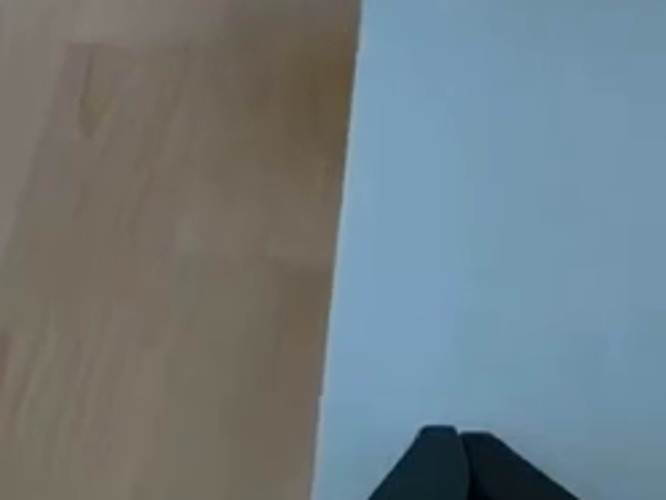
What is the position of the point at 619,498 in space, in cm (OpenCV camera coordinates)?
(3.4, 2.9, 9.8)

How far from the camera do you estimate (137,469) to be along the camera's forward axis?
18.0 centimetres

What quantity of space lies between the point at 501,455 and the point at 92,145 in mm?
158

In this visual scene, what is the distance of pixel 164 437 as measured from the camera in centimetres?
18.1

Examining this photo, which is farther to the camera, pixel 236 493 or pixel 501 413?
pixel 236 493

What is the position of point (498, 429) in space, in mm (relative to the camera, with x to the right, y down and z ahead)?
(20, 22, 104)

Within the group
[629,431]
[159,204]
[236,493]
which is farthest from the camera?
[159,204]

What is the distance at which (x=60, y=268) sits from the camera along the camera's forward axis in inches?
8.23

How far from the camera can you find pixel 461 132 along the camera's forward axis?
128 mm

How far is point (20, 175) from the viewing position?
226mm

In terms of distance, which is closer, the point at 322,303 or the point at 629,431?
the point at 629,431

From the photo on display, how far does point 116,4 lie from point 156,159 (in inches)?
2.15

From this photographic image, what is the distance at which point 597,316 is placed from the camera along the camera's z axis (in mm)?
110

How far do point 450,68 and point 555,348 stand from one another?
0.048 metres

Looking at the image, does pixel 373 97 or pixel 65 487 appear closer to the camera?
pixel 373 97

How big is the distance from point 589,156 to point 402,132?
27 millimetres

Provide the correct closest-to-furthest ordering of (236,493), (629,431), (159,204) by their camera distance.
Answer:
(629,431) < (236,493) < (159,204)

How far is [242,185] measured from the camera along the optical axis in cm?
20.5

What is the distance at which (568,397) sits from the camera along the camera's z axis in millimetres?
105

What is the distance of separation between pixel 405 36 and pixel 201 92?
0.095m

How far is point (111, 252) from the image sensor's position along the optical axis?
0.679ft

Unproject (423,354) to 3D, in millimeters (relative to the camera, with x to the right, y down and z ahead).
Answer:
(12, 14, 111)

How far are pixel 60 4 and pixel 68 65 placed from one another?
2.3 cm
